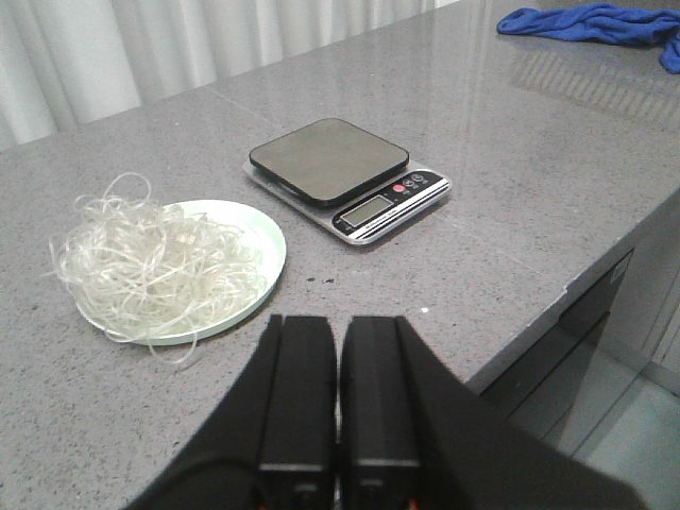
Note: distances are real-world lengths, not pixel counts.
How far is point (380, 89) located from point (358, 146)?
24.9 cm

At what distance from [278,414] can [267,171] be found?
0.484 m

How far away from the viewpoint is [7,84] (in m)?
0.668

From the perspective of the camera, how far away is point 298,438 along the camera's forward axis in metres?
0.077

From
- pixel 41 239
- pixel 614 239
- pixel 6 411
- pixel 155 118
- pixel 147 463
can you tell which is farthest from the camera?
pixel 155 118

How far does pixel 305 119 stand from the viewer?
2.388 feet

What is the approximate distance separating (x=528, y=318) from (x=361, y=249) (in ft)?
0.527

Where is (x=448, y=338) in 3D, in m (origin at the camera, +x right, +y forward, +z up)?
(0.085, 0.408, -0.084)

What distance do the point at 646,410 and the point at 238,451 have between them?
150.2 cm

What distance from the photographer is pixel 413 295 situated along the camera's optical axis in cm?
44.6

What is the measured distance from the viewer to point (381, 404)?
8.8cm

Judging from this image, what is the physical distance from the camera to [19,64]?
67.3cm

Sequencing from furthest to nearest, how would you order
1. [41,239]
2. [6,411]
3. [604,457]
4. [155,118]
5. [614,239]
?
[604,457] → [155,118] → [41,239] → [614,239] → [6,411]

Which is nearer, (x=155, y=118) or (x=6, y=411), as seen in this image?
(x=6, y=411)

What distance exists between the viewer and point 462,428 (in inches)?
2.88

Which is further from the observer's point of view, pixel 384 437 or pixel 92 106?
pixel 92 106

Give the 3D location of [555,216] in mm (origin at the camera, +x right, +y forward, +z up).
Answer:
(215, 526, 15)

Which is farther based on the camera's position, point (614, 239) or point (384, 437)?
point (614, 239)

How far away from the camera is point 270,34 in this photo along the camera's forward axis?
0.886 meters

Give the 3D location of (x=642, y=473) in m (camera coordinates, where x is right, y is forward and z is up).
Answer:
(0.678, 1.179, -0.544)

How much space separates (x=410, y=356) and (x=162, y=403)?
0.328 metres

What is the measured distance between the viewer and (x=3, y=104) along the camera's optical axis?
679 mm

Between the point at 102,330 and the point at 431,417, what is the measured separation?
1.371 feet
